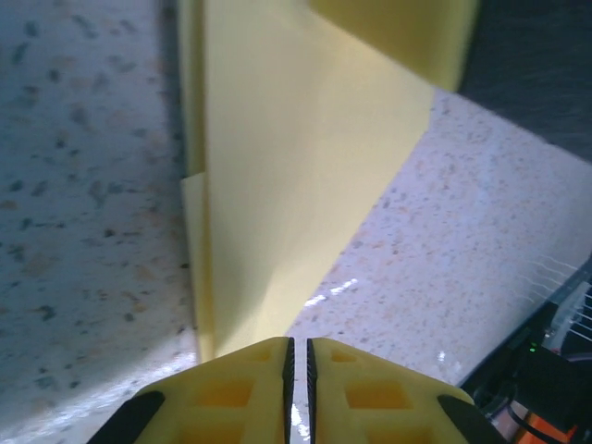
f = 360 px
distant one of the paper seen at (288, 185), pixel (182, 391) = The paper seen at (288, 185).
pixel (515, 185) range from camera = 21.3 cm.
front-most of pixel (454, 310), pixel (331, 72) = Pixel (331, 72).
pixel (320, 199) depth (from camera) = 11.2 cm.
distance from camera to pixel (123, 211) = 7.5 cm.
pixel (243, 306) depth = 10.8 cm.
